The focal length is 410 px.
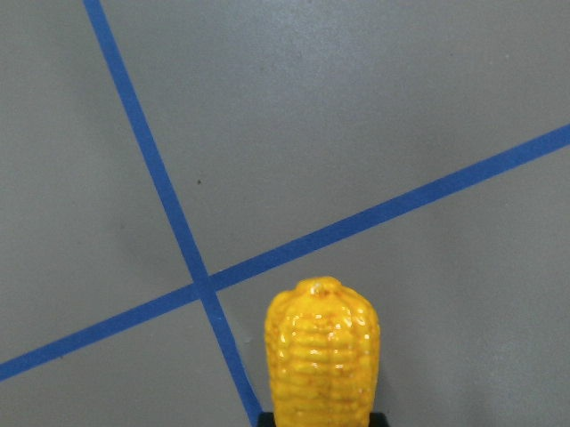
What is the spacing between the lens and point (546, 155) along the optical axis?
21.5cm

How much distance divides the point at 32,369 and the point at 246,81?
0.221 m

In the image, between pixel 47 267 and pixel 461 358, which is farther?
pixel 47 267

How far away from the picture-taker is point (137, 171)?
0.244 metres

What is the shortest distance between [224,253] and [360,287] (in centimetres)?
7.9

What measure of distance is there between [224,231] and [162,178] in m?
0.049

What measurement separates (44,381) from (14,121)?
0.534 ft

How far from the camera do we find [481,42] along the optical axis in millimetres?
218

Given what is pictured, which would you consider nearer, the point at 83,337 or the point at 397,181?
the point at 397,181

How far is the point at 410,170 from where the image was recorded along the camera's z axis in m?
0.224

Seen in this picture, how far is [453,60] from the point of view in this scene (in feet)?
0.723

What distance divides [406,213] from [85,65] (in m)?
0.208

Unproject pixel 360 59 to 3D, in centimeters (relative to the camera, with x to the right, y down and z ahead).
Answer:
(4.1, -8.5, 22.7)

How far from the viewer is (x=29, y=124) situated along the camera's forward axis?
0.831 feet

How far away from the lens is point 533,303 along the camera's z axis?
8.52 inches

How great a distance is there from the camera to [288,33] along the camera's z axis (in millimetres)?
232

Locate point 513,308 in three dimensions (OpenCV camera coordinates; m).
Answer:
(0.121, 0.051, 0.218)

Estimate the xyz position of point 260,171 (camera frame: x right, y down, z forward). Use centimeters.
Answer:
(-1.4, -2.3, 23.5)

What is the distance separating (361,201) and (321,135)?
4.3 centimetres

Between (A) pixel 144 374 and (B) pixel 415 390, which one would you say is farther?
(A) pixel 144 374

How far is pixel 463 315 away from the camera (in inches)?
8.71
